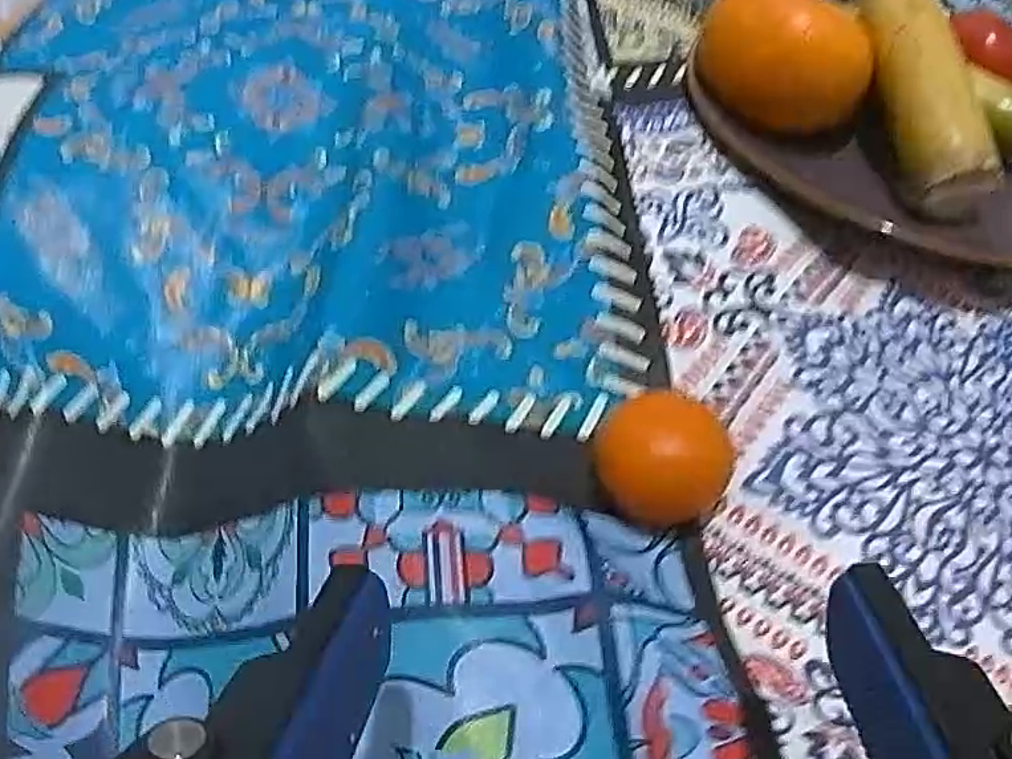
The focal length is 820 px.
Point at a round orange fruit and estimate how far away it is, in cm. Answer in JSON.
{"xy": [665, 455], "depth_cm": 18.9}
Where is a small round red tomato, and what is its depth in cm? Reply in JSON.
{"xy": [990, 36], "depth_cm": 31.8}
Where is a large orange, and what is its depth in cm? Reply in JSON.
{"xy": [783, 55], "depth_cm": 27.0}
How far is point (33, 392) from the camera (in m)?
0.18
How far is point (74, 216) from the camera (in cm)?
20.9
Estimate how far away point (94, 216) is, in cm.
21.2
